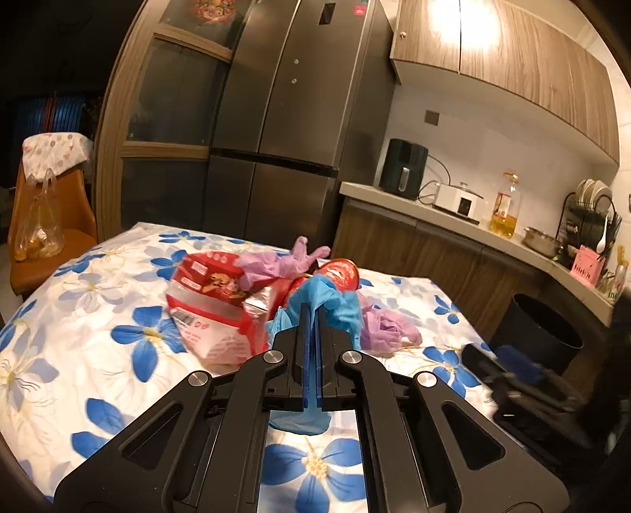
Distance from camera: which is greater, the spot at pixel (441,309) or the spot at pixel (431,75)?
The spot at pixel (431,75)
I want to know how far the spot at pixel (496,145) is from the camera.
102.2 cm
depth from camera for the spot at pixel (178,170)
105.3 cm
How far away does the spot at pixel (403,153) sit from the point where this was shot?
110.2 cm
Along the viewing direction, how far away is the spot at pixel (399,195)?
115.0 cm
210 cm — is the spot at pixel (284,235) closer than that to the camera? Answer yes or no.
Yes
